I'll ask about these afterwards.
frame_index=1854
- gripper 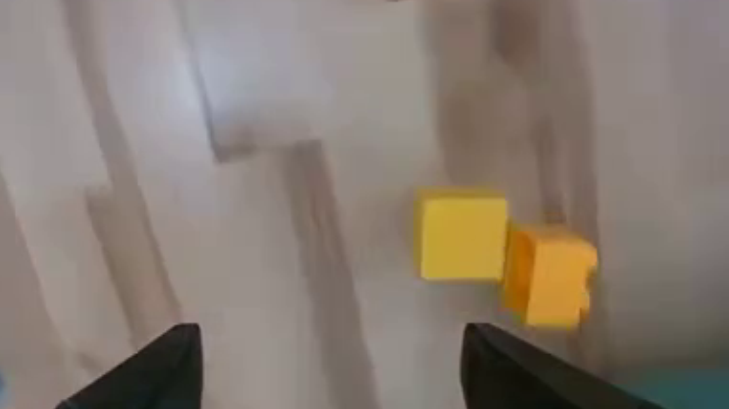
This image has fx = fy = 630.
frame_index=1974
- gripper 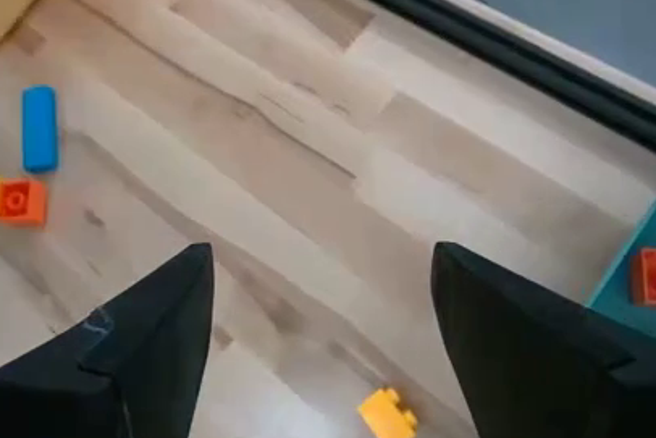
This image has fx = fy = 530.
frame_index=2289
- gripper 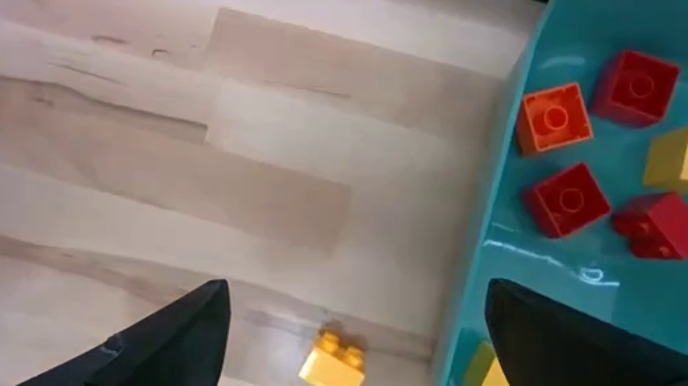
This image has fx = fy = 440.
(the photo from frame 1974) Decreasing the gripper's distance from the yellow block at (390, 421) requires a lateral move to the right.
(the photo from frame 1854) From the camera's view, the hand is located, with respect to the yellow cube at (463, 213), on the left.
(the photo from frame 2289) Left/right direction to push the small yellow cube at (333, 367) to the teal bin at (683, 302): right.
